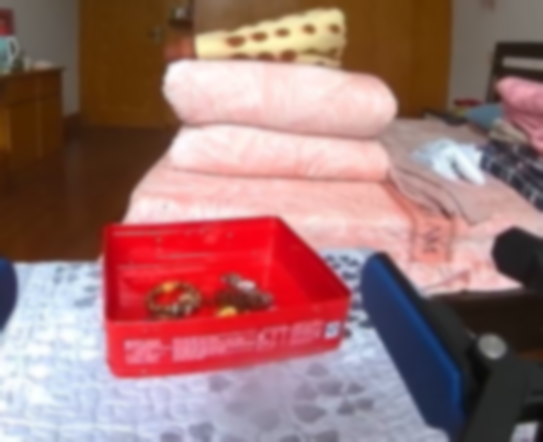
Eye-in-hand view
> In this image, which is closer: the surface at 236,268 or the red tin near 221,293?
the red tin near 221,293
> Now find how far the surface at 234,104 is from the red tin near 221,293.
approximately 70.3 cm
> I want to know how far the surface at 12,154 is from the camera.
approximately 210.6 cm
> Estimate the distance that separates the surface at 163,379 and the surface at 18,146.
approximately 234.1 cm
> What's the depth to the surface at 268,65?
approximately 109.7 cm
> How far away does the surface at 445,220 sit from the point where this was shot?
approximately 101.5 cm
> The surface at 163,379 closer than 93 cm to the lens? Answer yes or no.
yes
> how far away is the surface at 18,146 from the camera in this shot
approximately 216.6 cm
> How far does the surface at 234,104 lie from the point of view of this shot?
approximately 107.9 cm
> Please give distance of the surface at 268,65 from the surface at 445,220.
approximately 62.8 cm
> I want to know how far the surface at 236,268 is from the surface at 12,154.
approximately 213.2 cm
